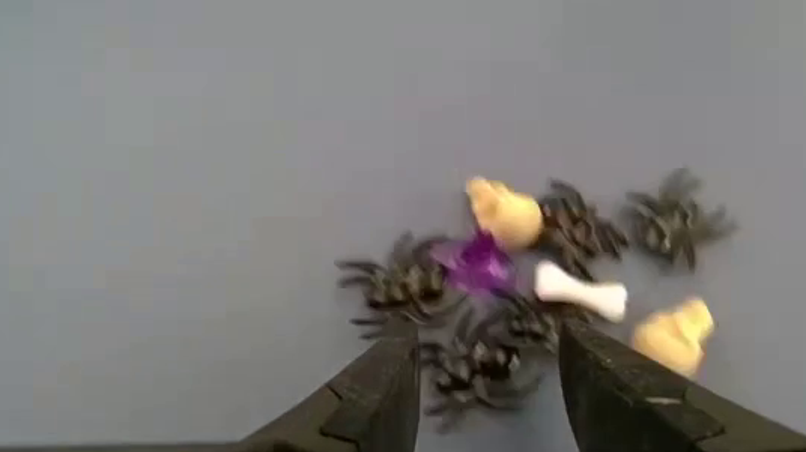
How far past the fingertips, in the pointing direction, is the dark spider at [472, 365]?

I'd say 0.3 in.

